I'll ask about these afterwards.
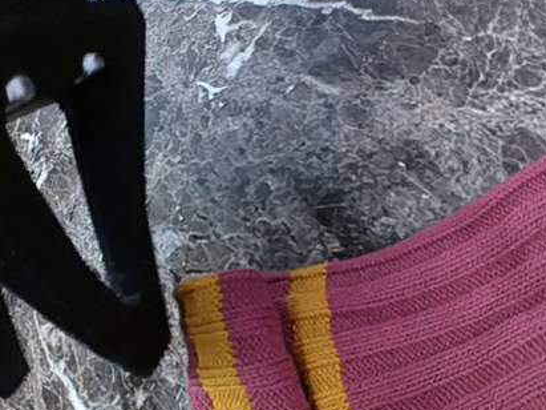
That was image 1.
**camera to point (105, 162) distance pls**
3.5 inches.

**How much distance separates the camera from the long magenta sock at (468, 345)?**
3.4 inches.

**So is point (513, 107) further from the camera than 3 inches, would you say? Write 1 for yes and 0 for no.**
1

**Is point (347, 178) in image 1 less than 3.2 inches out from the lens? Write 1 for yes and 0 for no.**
0

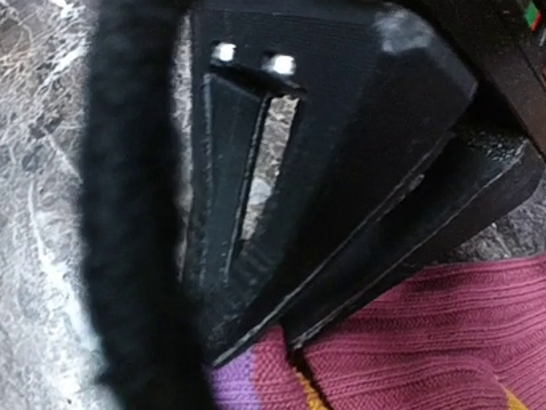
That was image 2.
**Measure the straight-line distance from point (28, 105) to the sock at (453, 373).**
7.0 inches.

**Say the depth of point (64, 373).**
4.4 inches.

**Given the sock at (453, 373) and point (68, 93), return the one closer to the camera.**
The sock at (453, 373).

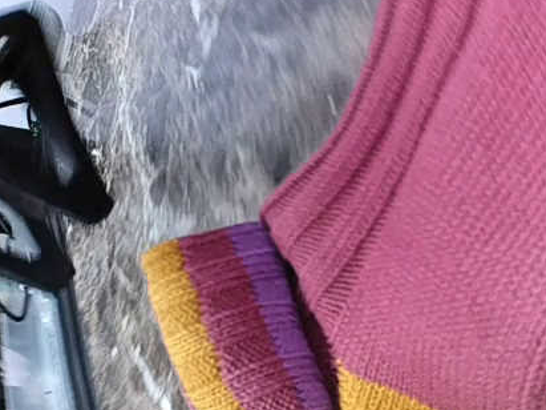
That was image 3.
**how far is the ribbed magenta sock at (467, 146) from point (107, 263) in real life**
8.4 inches.

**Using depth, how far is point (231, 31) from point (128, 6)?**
6.7 inches.

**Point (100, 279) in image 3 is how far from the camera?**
9.5 inches.

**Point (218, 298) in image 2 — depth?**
3.5 inches.

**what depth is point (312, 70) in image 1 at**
5.8 inches.

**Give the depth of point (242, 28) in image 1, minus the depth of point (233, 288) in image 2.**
3.6 inches.

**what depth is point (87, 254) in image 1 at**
6.6 inches.

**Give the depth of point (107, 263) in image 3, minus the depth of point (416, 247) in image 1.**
5.2 inches.

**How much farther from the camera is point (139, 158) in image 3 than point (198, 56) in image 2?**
4.7 inches.

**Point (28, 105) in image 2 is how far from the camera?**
6.5 inches.

